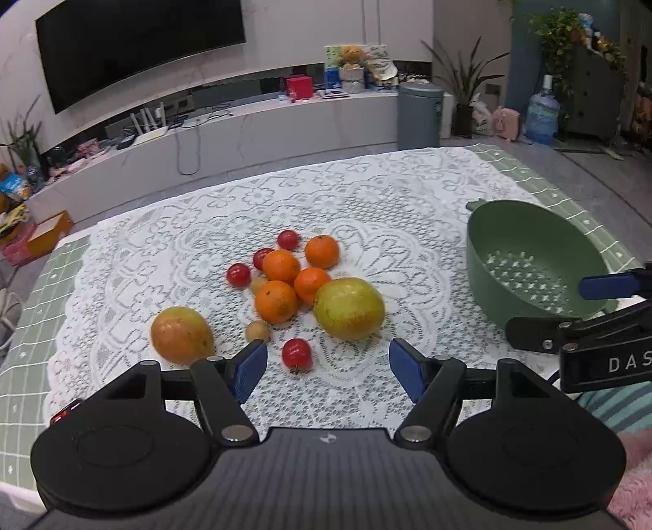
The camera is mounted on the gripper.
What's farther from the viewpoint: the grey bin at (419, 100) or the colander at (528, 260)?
the grey bin
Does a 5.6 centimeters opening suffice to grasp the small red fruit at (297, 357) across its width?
yes
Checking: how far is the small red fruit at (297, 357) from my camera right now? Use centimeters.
28.0 centimeters
